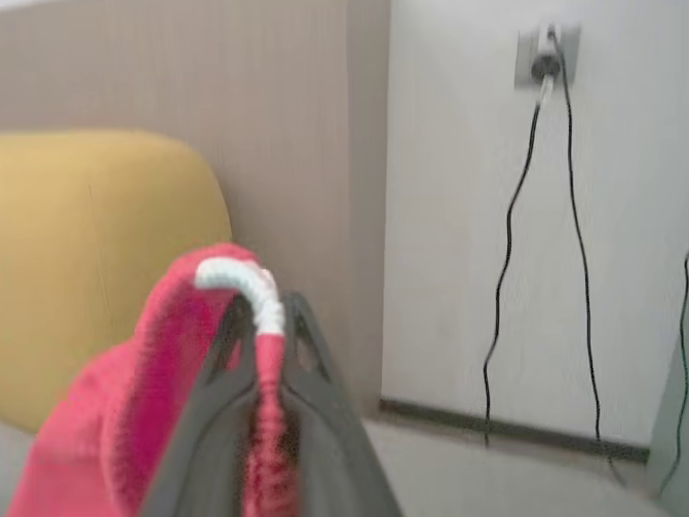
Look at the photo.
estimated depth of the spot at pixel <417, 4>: 86.5 cm
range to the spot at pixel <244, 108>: 74.7 cm
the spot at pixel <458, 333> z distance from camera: 102.1 cm
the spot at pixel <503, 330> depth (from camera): 99.7 cm
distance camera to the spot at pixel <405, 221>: 98.8 cm
